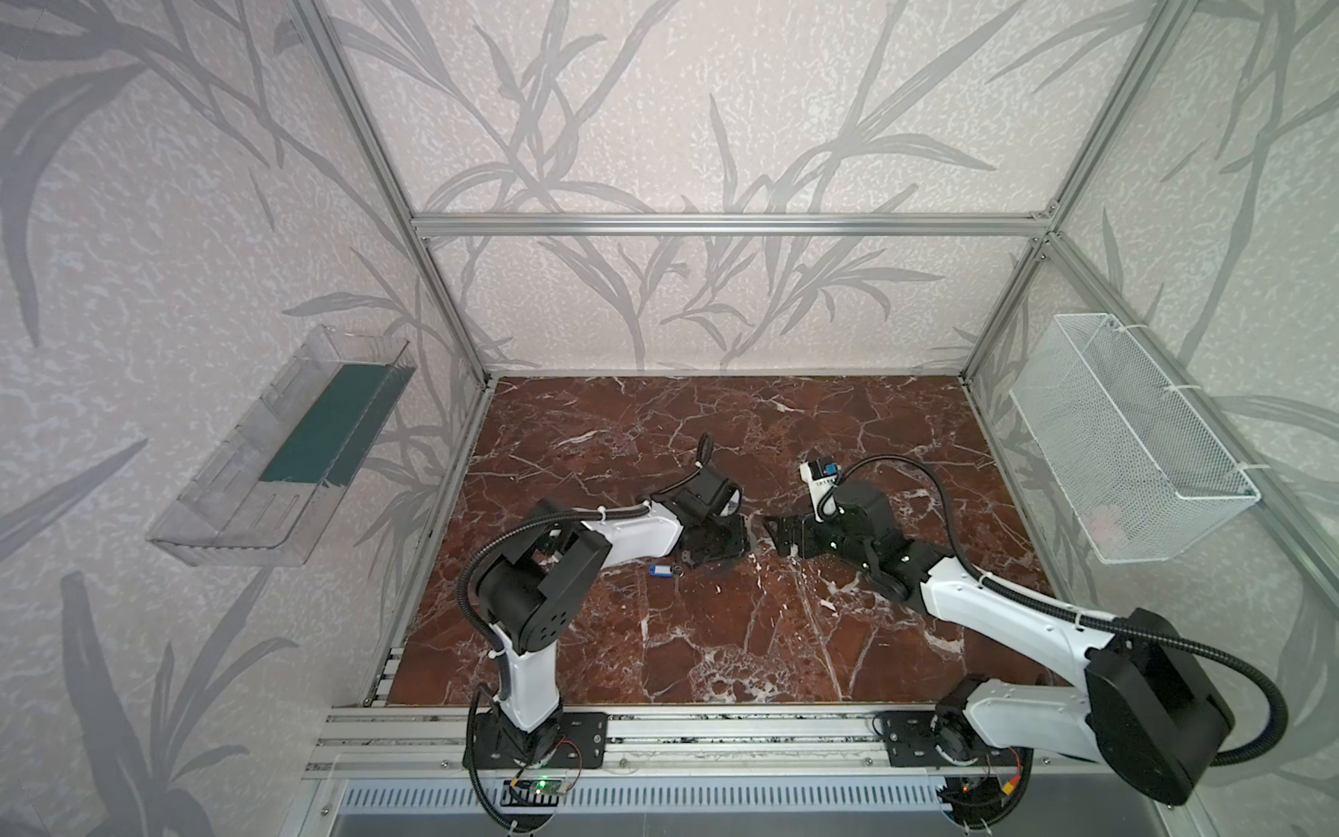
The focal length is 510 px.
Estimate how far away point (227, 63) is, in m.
0.624
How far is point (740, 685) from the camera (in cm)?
80.4
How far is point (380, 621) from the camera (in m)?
0.899
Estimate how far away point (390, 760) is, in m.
0.738
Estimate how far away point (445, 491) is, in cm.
108.5
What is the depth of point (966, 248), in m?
1.040
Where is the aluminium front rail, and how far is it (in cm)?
(351, 741), 76.4 cm
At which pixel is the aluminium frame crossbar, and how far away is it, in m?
(1011, 226), 0.973 m
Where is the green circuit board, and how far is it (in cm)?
(535, 786), 71.7 cm
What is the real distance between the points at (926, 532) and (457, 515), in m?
0.903
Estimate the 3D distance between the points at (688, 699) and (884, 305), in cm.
88.8
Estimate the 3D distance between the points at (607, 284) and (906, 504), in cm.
76.3
